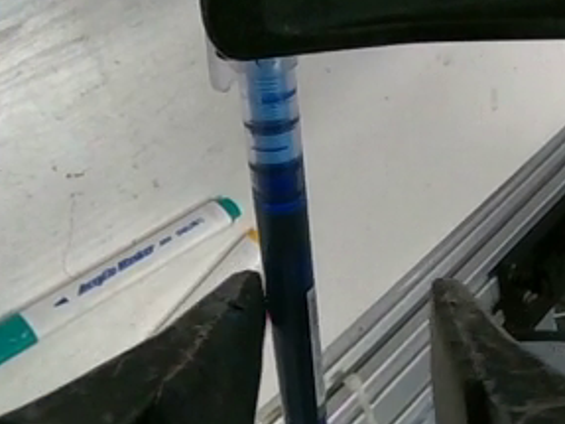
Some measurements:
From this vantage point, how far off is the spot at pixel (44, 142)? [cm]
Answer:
around 27.3 cm
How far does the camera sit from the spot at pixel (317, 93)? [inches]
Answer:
around 13.7 in
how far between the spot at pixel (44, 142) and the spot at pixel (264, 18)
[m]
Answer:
around 0.177 m
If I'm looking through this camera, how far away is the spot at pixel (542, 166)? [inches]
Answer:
around 19.3 in
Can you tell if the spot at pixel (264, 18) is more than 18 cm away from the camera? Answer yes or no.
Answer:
no
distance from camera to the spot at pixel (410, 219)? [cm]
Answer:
around 41.6 cm
